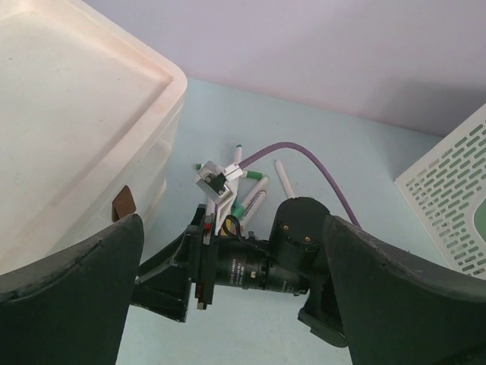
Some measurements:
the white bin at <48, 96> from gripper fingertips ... 21.4cm.
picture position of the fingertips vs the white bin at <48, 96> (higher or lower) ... Lower.
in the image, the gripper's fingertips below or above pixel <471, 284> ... Above.
